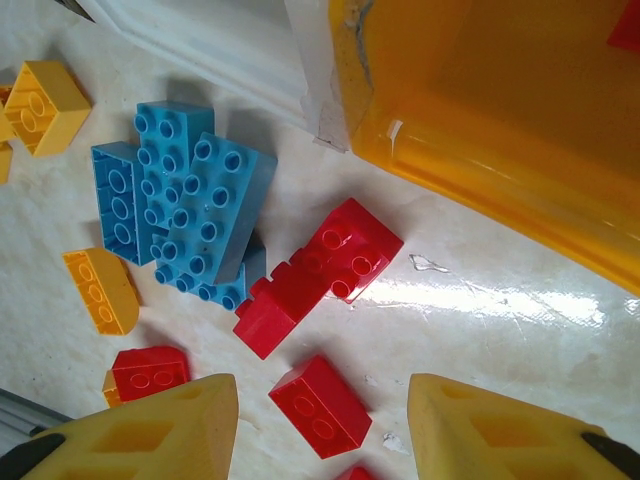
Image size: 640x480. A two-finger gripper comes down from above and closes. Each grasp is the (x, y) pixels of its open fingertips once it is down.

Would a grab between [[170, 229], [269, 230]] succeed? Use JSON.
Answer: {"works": true}

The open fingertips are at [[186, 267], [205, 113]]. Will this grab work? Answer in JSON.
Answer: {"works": true}

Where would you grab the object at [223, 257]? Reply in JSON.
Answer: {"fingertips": [[170, 188], [266, 231]]}

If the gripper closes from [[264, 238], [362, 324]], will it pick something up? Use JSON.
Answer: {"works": true}

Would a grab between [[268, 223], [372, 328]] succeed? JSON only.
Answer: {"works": true}

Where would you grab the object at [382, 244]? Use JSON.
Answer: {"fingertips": [[274, 233], [365, 319]]}

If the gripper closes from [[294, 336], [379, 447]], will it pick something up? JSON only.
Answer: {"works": true}

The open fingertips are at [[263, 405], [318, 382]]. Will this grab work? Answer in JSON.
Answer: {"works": false, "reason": "finger_hits_object"}

